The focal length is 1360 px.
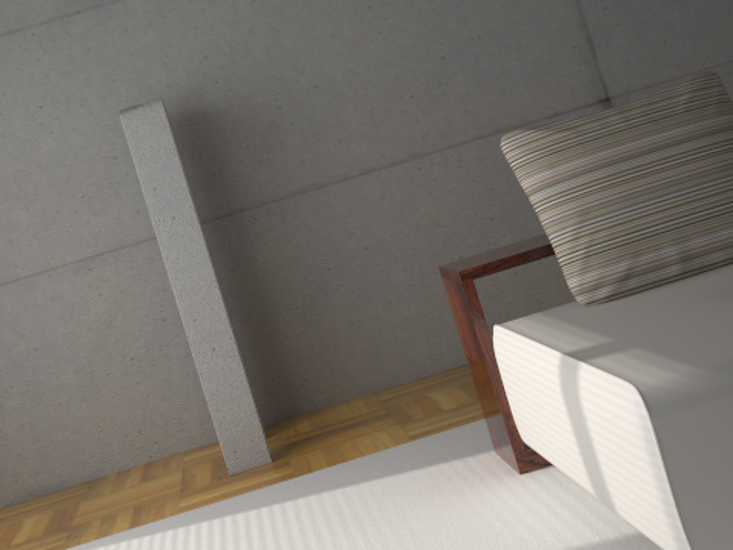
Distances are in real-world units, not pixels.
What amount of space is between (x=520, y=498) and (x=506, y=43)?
324 cm

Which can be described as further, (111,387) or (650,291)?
(111,387)

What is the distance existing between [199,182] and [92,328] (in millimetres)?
922

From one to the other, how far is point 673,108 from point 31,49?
3.52m

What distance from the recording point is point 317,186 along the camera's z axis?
697 centimetres

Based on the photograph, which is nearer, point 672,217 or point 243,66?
point 672,217

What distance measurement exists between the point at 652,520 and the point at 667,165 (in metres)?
1.57

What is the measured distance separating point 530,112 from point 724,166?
8.71 ft

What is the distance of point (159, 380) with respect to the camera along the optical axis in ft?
22.7

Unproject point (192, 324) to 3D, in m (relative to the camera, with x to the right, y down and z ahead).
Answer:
(-0.77, 0.22, 5.99)

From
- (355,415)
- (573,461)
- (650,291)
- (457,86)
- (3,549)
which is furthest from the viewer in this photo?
(457,86)

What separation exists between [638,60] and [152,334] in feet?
9.44

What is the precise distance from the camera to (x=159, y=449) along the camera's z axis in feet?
22.8

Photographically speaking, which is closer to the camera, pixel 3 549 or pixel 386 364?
pixel 3 549

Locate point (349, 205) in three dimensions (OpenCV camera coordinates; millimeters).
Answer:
(-89, -361, 6998)

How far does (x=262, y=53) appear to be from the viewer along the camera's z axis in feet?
22.6

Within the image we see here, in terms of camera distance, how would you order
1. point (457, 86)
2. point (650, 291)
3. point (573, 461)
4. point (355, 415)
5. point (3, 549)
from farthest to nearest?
point (457, 86) > point (355, 415) > point (3, 549) > point (650, 291) > point (573, 461)

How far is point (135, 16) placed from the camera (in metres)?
6.82

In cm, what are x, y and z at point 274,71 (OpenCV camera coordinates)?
(-47, -105, 691)

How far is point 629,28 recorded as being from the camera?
7.12 m

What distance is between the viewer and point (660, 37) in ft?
23.4

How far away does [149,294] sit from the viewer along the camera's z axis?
6.90 m

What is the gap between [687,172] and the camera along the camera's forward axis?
14.7 ft
